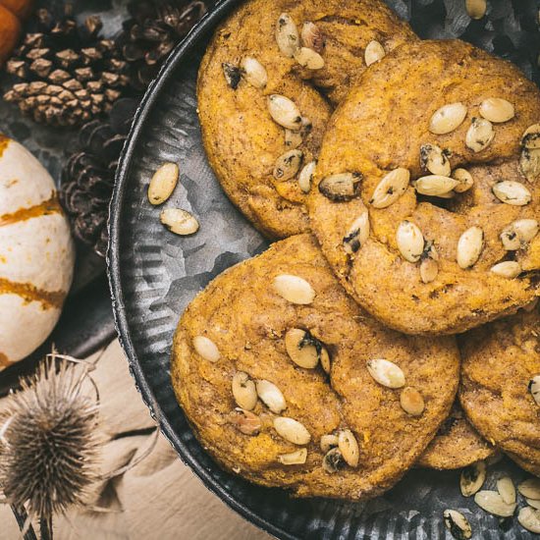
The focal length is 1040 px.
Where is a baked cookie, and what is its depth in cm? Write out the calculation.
Pixel: (305, 378)
Endpoints: (184, 313), (427, 443)
Apparent size = √((427 - 184)² + (443 - 313)²) = 276 px
Real size ≈ 11.0 cm
Distance = focal length · real size / apparent size = 1040 · 11.0 / 276 = 41.4 cm
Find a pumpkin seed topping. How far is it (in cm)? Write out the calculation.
Pixel: (470, 247)
Endpoints: (463, 269), (476, 227)
Apparent size = √((476 - 463)² + (269 - 227)²) = 44 px
Real size ≈ 1.6 cm
Distance = focal length · real size / apparent size = 1040 · 1.6 / 44 = 37.8 cm
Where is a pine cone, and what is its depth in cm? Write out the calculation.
Pixel: (96, 175)
Endpoints: (81, 240), (118, 100)
Apparent size = √((118 - 81)² + (240 - 100)²) = 145 px
Real size ≈ 6.7 cm
Distance = focal length · real size / apparent size = 1040 · 6.7 / 145 = 48.1 cm
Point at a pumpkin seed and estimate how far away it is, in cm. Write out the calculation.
Pixel: (341, 187)
Endpoints: (319, 190), (359, 183)
Apparent size = √((359 - 319)² + (190 - 183)²) = 41 px
Real size ≈ 1.5 cm
Distance = focal length · real size / apparent size = 1040 · 1.5 / 41 = 38.0 cm
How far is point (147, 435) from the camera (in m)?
0.511
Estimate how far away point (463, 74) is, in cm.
39.6
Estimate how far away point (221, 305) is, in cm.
42.0
